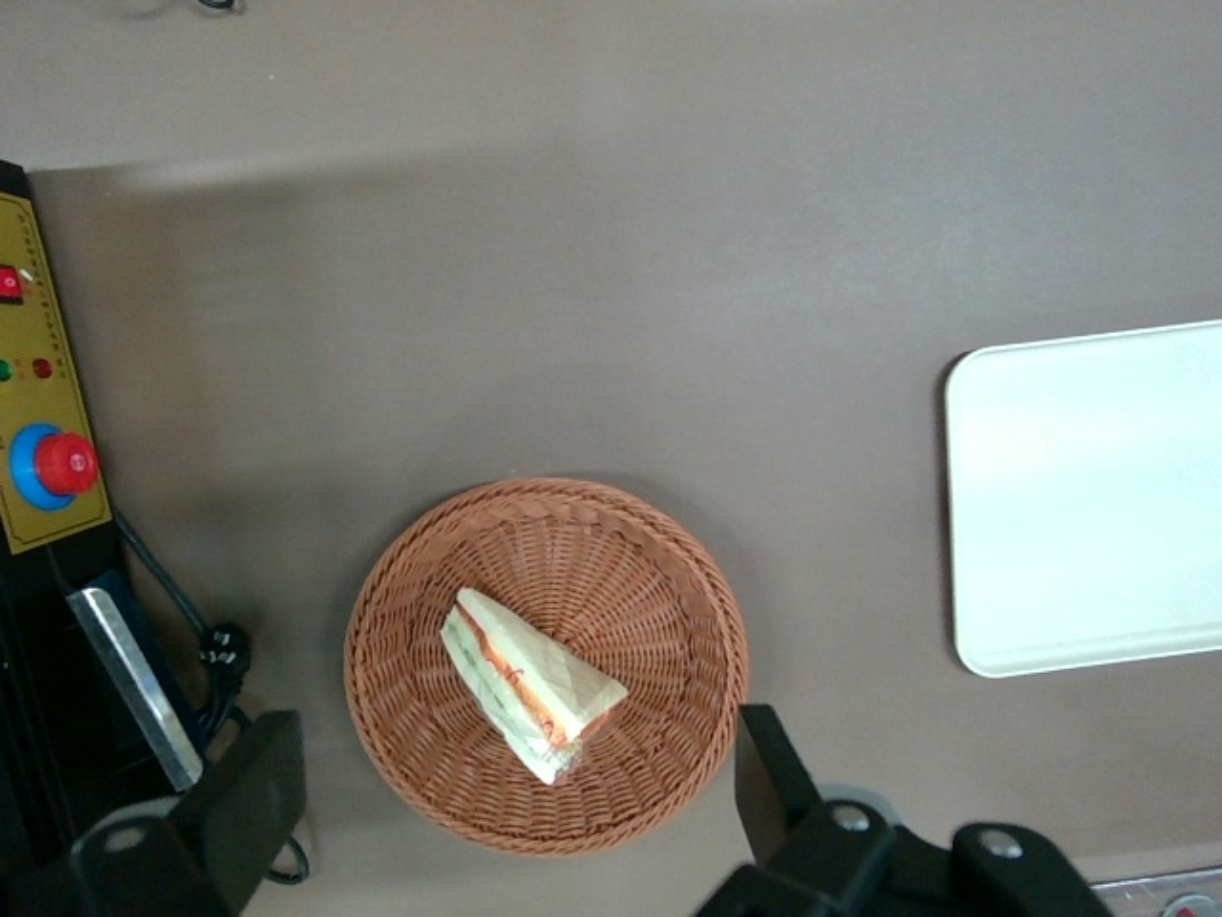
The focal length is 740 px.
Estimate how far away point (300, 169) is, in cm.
52.6
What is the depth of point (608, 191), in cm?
53.3
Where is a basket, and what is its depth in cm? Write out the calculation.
Position in the image: (583, 558)
Edges: (346, 666), (745, 666)
Size in pixels = 745 - 346 = 399 px
Real size ≈ 29.0 cm
Distance = focal length · real size / size in pixels = 740 · 29.0 / 399 = 53.8 cm
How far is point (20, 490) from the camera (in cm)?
46.2
